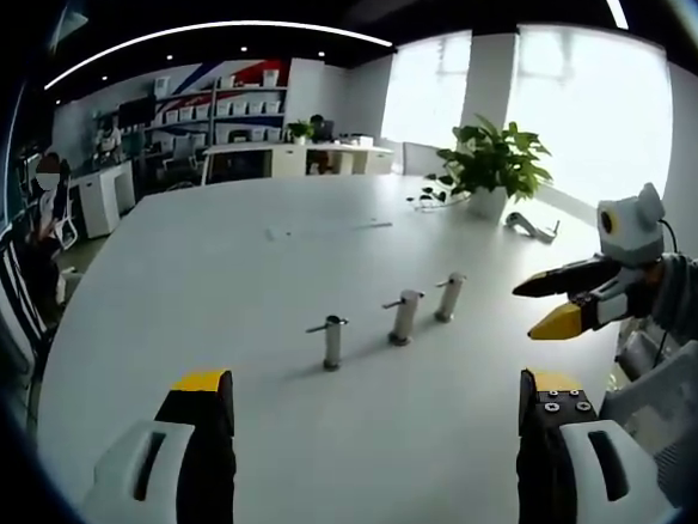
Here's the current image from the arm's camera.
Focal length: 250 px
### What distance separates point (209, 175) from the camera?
Somewhere near 383.3 cm.

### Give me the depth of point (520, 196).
About 70.8 cm.

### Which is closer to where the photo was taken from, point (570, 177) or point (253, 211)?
Closer: point (253, 211)

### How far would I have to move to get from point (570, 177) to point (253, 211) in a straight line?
~254.0 cm

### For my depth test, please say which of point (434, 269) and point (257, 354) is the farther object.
point (434, 269)

